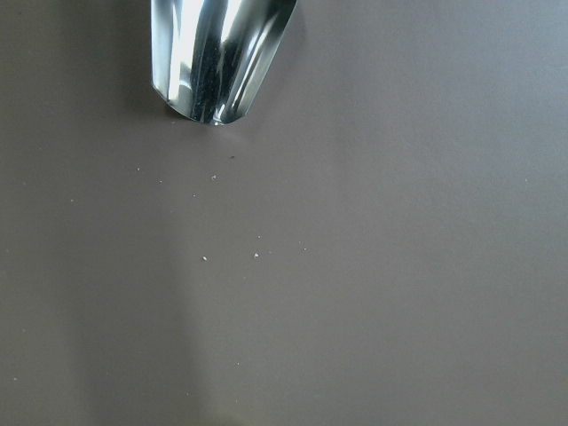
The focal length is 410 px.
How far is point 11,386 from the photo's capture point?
12.42 inches

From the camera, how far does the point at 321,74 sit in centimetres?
31.3

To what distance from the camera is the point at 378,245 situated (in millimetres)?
327

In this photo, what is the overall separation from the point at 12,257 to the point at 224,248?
15.8 centimetres

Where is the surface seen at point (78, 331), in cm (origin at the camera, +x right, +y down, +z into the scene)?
(-15.9, 9.2, 31.6)

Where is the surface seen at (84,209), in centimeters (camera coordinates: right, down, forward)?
(-15.1, -0.1, 30.9)

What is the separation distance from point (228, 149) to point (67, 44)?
138 millimetres

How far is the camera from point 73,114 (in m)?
0.302

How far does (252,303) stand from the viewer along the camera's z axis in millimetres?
324

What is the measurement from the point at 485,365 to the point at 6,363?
0.383 meters

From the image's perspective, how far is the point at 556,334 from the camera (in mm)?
343

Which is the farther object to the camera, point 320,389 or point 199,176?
point 320,389

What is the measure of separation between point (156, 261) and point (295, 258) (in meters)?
0.108

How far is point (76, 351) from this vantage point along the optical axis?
317mm

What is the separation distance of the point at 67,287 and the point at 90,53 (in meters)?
0.175

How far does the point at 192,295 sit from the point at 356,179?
15.7 centimetres

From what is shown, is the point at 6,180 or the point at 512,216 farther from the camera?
the point at 512,216

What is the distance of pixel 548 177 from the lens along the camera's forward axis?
33.2 cm

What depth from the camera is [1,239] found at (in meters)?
0.306

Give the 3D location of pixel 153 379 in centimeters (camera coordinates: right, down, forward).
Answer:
(-10.4, 13.2, 32.3)
